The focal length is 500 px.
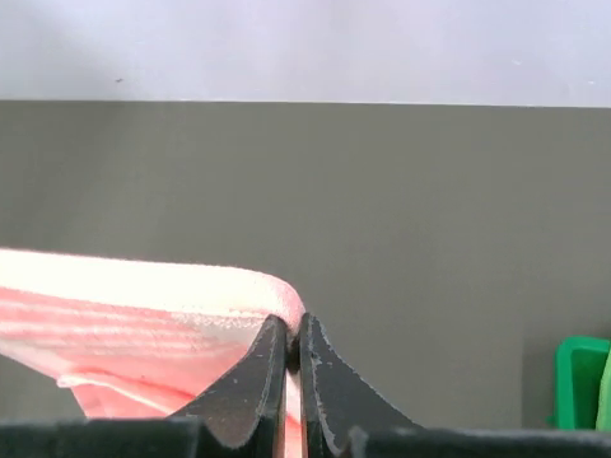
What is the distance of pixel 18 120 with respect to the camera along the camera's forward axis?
0.774 m

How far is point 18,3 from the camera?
655mm

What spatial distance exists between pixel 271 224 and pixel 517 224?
279 millimetres

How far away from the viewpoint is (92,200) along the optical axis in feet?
2.161

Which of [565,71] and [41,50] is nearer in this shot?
[565,71]

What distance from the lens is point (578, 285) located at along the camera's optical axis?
50.2 cm

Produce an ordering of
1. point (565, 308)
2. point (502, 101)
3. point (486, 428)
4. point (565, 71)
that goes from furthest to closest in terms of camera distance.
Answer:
point (502, 101)
point (565, 71)
point (565, 308)
point (486, 428)

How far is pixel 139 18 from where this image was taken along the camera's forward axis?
643mm

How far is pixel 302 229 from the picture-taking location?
1.924 feet

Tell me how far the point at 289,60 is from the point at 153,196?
0.249 metres

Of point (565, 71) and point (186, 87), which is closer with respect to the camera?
point (565, 71)

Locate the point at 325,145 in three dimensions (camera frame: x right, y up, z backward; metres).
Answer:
(0.026, 0.107, -0.654)

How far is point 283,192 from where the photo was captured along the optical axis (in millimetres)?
621

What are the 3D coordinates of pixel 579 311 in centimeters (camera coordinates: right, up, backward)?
(27.3, -8.2, -48.7)

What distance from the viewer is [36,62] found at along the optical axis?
739mm

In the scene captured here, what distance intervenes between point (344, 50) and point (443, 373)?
40.1 centimetres

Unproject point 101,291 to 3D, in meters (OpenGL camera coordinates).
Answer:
(-0.079, -0.024, -0.191)

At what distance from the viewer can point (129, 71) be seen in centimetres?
71.9

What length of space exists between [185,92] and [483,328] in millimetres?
521

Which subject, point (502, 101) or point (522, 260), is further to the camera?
point (502, 101)

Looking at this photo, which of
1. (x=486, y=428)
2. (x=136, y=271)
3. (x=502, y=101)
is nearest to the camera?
(x=136, y=271)

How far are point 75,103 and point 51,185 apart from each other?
16.0 centimetres

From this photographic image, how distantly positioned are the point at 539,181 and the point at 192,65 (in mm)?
469
